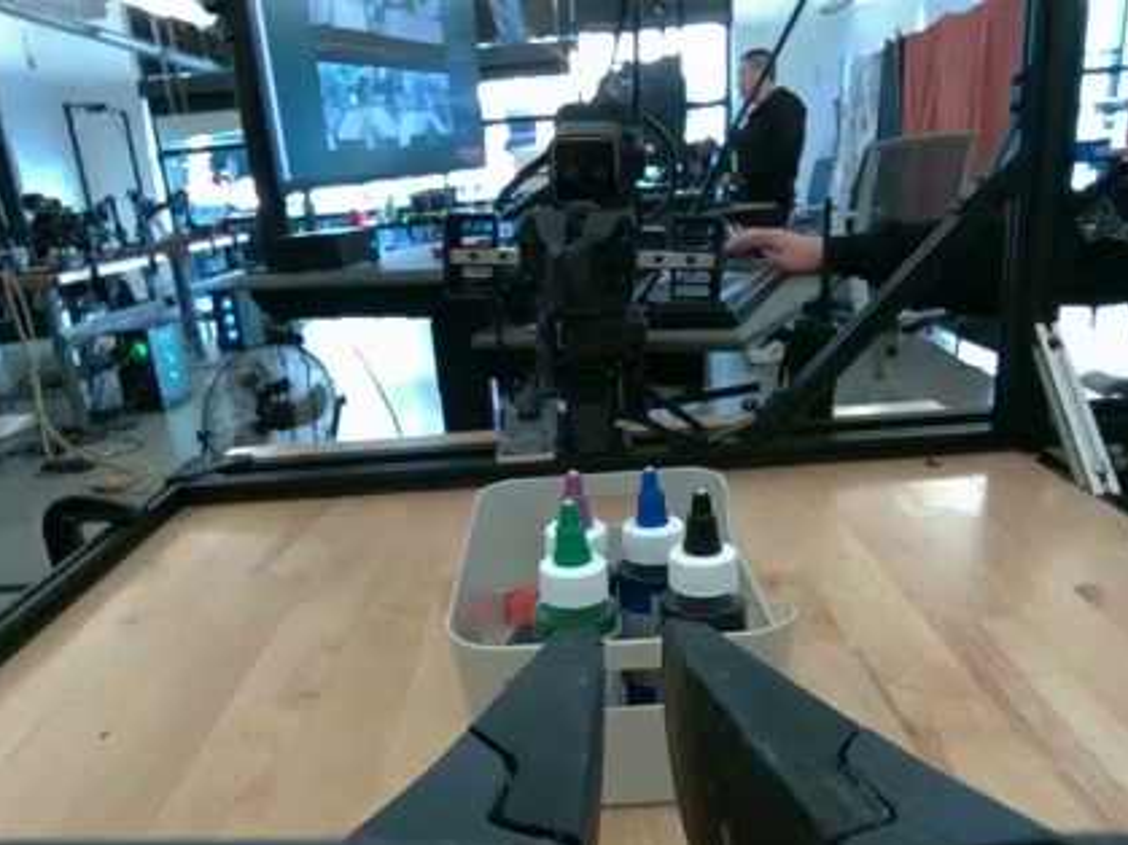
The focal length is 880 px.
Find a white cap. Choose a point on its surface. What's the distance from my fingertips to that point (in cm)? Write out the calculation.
Where the fingertips would meet: at (623, 646), depth ≈ 11.0 cm
White cap: at (574, 588), depth ≈ 34.3 cm
Forward = object depth − fingertip depth = 34.3 − 11.0 = 23.3 cm
Right of the fingertips ≈ 0.2 cm
Down from the fingertips ≈ 1.8 cm
Distance = √(forward² + right² + down²) = √(23.3² + 0.2² + 1.8²) = 23.4 cm
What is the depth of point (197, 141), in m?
4.658
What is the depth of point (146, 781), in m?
0.398
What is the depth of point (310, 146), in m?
1.209
